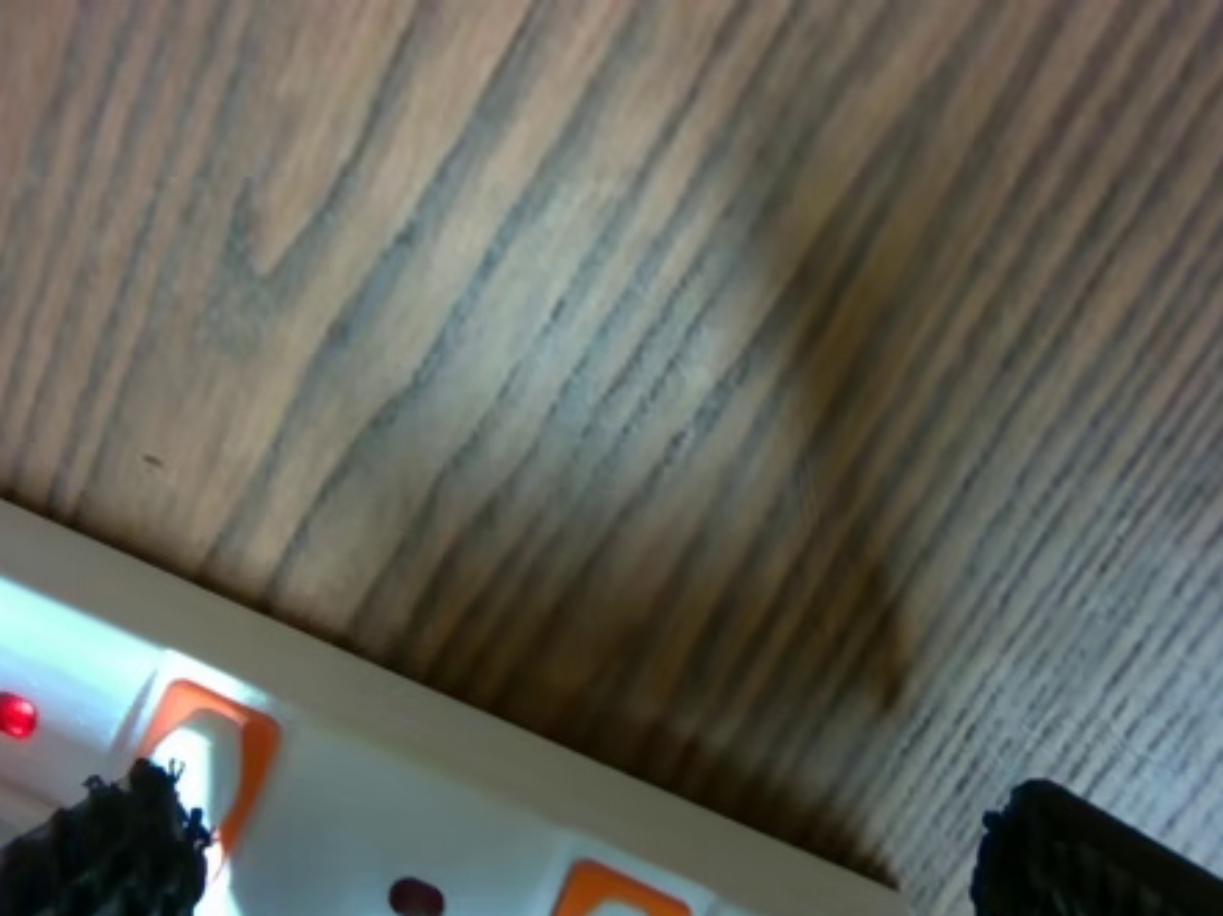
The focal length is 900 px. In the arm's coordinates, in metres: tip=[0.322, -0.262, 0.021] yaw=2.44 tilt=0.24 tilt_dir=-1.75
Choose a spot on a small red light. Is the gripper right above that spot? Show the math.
Small red light: pixel (6, 707)
Where the gripper would land: (637, 706)
Gap right in the picture ≈ -0.075 m
Gap up in the picture ≈ 0.005 m
Picture right, in the arm's axes = (cos(yaw), sin(yaw)) = (cos(2.44), sin(2.44)) = (-0.764, 0.645)
Picture up, in the arm's axes = (-sin(yaw), cos(yaw)) = (-0.645, -0.764)
Move = gap right · picture right + gap up · picture up = -0.075 · (-0.764, 0.645) + 0.005 · (-0.645, -0.764) = (0.054, -0.052) m
New position = tip + move = (0.322, -0.262) + (0.054, -0.052) = (0.376, -0.314) m
Length of the move = √(0.054² + (-0.052)²) = 0.075 m
Lined up (within 0.02 m)? 0.075 ≥ 0.02, so no
